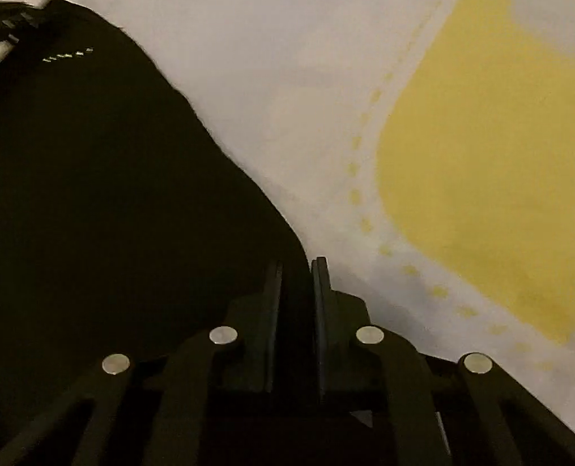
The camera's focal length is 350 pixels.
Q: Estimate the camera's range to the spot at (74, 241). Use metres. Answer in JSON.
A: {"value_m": 0.165}
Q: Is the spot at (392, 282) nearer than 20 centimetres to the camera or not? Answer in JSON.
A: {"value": true}
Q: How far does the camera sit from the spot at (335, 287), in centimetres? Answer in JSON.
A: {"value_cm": 12.9}
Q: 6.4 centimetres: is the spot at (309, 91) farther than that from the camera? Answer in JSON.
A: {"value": true}
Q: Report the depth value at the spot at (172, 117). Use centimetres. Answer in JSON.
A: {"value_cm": 16.2}
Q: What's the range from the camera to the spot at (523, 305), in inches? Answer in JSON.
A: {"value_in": 4.1}
